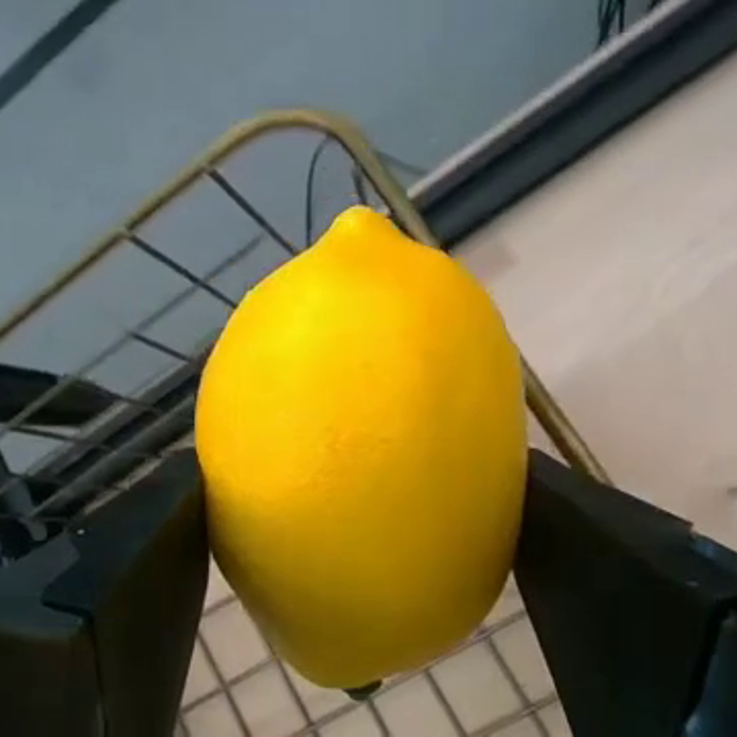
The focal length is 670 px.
Question: I need the length of the bright yellow lemon.
Answer: around 68 millimeters

Question: To grasp the bright yellow lemon, what opening width is needed?
Answer: I'd say 45 millimeters.

Question: Let me know the depth of the bright yellow lemon.
Answer: Around 82 millimeters.

